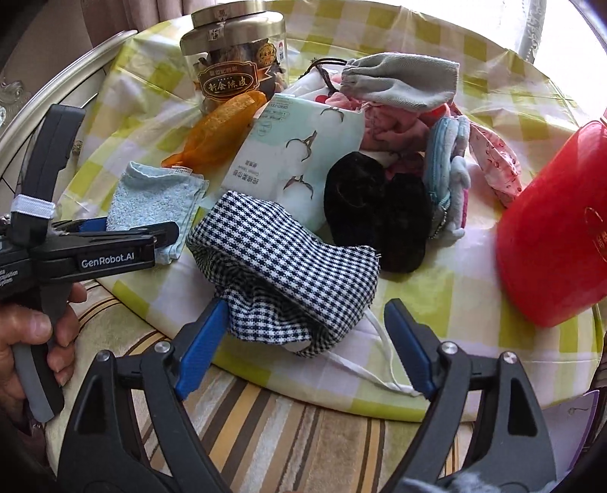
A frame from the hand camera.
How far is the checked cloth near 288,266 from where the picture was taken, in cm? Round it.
11 centimetres.
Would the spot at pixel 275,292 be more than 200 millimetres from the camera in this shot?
Nope.
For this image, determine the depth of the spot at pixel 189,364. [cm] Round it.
7 centimetres.
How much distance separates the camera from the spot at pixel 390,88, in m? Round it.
0.15 metres.
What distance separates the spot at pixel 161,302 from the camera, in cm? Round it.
16 centimetres.
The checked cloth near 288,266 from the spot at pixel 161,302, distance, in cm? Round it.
13 centimetres.
